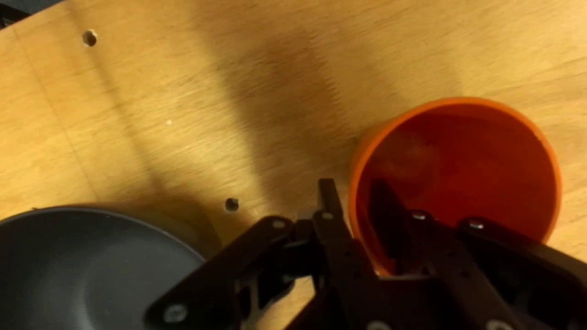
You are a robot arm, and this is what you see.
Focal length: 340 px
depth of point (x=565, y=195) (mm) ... 207
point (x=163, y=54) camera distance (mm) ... 202
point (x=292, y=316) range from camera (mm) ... 227
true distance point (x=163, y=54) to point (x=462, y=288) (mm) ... 196
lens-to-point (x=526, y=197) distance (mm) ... 133
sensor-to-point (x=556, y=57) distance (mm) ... 193
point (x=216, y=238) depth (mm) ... 218
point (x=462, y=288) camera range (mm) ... 81
